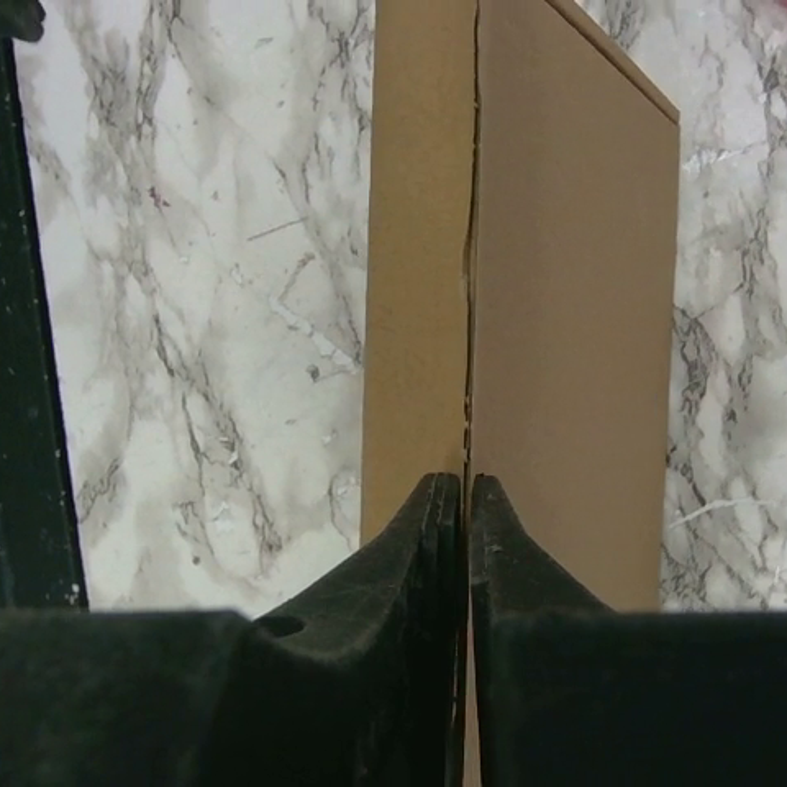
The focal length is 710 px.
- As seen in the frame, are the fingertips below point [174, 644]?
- No.
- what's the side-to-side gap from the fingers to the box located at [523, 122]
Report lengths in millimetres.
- 13mm to the right.
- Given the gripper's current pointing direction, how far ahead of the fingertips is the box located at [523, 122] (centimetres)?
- Roughly 6.6cm.
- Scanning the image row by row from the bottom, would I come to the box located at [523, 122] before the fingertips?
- No.
